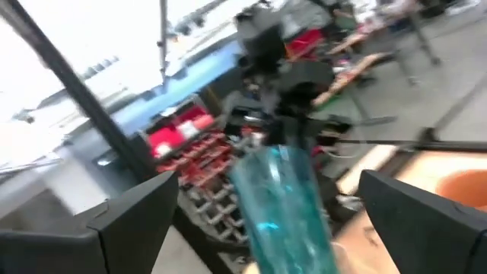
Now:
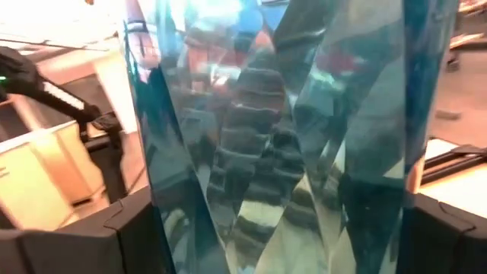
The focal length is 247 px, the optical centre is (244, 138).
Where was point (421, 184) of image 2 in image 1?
hidden
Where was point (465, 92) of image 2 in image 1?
[390, 96]
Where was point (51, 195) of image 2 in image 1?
out of view
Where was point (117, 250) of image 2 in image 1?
on the gripper
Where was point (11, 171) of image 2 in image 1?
out of view
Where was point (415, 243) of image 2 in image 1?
on the gripper
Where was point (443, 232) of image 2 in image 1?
on the gripper
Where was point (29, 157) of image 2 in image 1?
out of view
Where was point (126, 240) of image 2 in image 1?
on the gripper
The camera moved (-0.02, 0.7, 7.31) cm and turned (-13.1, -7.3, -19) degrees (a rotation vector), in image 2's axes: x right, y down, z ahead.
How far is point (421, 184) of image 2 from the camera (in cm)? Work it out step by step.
In image 1: hidden, so can't triangulate
Estimated depth ≈ 67.4 cm
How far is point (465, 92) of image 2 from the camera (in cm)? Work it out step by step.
In image 1: (390, 96)
Lens distortion: small
Corrected for the turn = (390, 96) rotated by (13.1, 7.3, 19) degrees = (461, 93)
Parallax in x = 461 - 465 = -4 px, too small to triangulate
Estimated depth ≈ 294.8 cm
